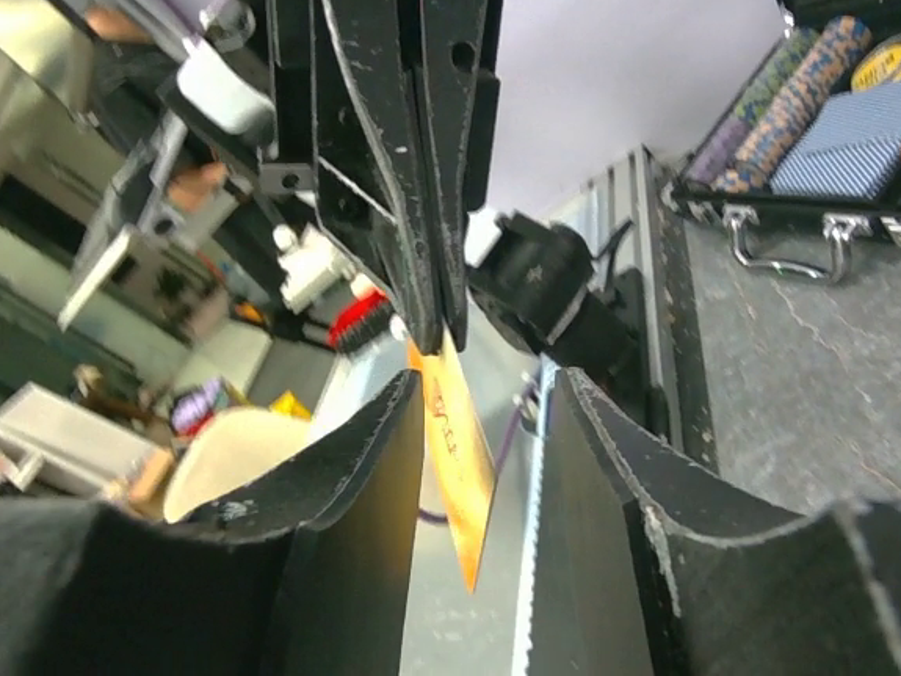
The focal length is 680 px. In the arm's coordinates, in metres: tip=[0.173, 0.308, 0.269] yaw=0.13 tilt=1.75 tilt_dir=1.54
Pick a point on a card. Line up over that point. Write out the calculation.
Card: pixel (458, 465)
Spot straight below the gripper: below the image
Gap right in the image ≈ -0.029 m
Gap up in the image ≈ 0.006 m
Image right, in the arm's axes = (cos(yaw), sin(yaw)) = (cos(0.13), sin(0.13)) = (0.992, 0.130)
Image up, in the arm's axes = (-sin(yaw), cos(yaw)) = (-0.130, 0.992)
Move = gap right × image right + gap up × image up = -0.029 × (0.992, 0.130) + 0.006 × (-0.130, 0.992) = (-0.030, 0.002) m
Target = tip + move = (0.173, 0.308) + (-0.030, 0.002) = (0.143, 0.310) m
Distance to move = √((-0.030)² + 0.002²) = 0.030 m
Lined up to begin with (within 0.02 m)? 0.030 ≥ 0.02, so no
